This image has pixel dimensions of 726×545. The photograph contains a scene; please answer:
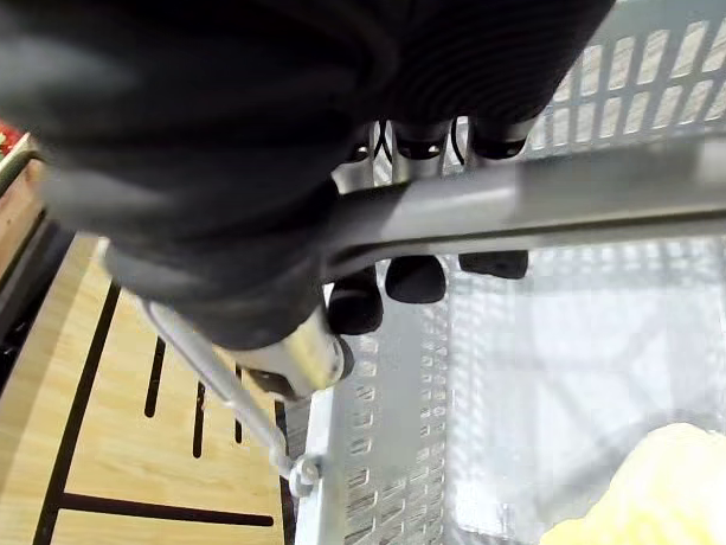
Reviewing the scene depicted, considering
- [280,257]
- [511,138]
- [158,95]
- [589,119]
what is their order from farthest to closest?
[589,119] > [511,138] > [280,257] > [158,95]

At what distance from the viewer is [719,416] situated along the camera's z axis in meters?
0.242

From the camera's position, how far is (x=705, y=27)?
17.0 centimetres

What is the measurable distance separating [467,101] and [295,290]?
48 mm

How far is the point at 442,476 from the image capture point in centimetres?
29.5

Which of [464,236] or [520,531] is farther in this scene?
[520,531]

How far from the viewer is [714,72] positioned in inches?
7.39

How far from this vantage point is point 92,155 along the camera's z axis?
0.043m

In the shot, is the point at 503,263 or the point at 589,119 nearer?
the point at 503,263

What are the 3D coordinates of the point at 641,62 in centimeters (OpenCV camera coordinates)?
(14.2, -10.7, 18.9)

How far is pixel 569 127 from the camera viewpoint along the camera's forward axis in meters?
0.233

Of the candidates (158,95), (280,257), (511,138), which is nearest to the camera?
(158,95)

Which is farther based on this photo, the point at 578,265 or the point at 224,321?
the point at 578,265

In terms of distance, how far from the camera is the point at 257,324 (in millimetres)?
69

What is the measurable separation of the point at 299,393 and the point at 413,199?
2.36 inches

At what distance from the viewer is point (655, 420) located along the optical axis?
260 mm

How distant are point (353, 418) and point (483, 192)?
6.43 inches

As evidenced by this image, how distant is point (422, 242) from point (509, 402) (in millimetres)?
287

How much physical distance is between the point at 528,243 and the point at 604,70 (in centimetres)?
19.4

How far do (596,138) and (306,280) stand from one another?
248 mm

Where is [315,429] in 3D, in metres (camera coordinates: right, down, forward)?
(-0.024, 0.079, 0.177)

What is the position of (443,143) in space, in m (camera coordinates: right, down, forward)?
(0.024, -0.038, 0.108)

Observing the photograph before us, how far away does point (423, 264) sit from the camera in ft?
0.407
